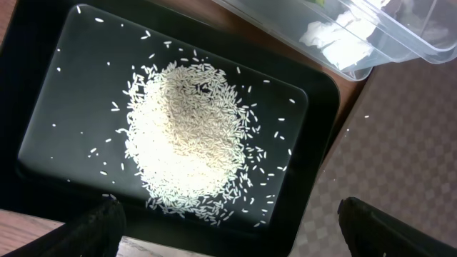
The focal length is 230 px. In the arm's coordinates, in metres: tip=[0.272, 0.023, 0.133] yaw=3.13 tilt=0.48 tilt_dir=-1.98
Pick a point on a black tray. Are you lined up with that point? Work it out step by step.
Black tray: at (43, 196)
Going straight down, the gripper lands at: (201, 160)
Offset right in the picture ~ -0.138 m
Offset up in the picture ~ -0.030 m
Picture right, in the arm's axes = (cos(yaw), sin(yaw)) = (cos(3.13), sin(3.13)) = (-1.000, 0.012)
Picture up, in the arm's axes = (-sin(yaw), cos(yaw)) = (-0.012, -1.000)
Move = offset right * picture right + offset up * picture up = -0.138 * (-1.000, 0.012) + (-0.030) * (-0.012, -1.000) = (0.138, 0.028) m
New position = tip + move = (0.272, 0.023) + (0.138, 0.028) = (0.410, 0.051) m
Distance to move = sqrt(0.138**2 + 0.028**2) = 0.141 m
Lined up (within 0.02 m)? 0.141 >= 0.02, so no
